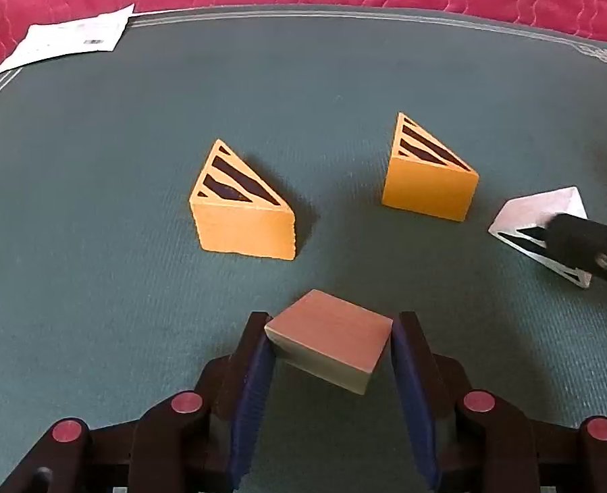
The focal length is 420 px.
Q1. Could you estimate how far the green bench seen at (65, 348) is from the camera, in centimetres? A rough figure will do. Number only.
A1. 14

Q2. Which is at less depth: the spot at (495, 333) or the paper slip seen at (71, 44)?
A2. spot at (495, 333)

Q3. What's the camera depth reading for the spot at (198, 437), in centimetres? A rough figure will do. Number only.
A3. 8

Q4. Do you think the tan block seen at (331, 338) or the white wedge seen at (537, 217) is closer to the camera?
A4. tan block

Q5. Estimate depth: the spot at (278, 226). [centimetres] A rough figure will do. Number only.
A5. 16

